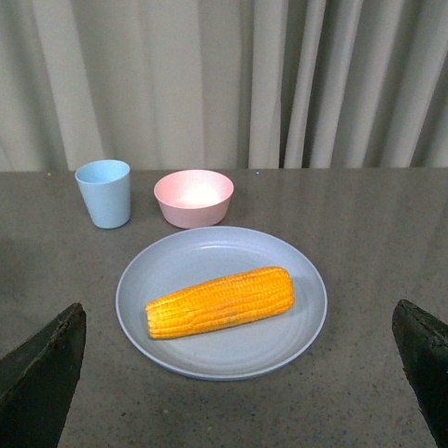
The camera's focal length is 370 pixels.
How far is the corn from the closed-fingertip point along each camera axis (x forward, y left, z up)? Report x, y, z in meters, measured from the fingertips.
0.268, -0.027, -0.046
